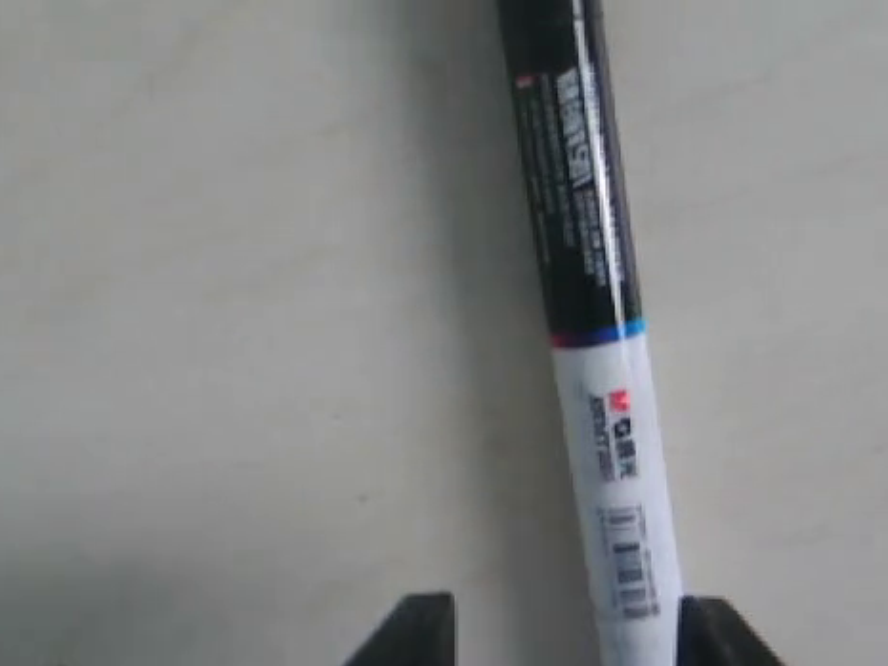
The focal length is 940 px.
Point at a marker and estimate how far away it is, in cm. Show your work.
Location: (613, 449)
Opposite edges: (554, 375), (649, 361)
Apparent size = sqrt((649 - 554)^2 + (375 - 361)^2) = 96 px
Real size: about 1.5 cm
Depth = focal length * real size / apparent size = 940 * 1.5 / 96 = 14.7 cm
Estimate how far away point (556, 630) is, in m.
0.17
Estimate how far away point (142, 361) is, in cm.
15.0
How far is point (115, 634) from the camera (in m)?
0.16
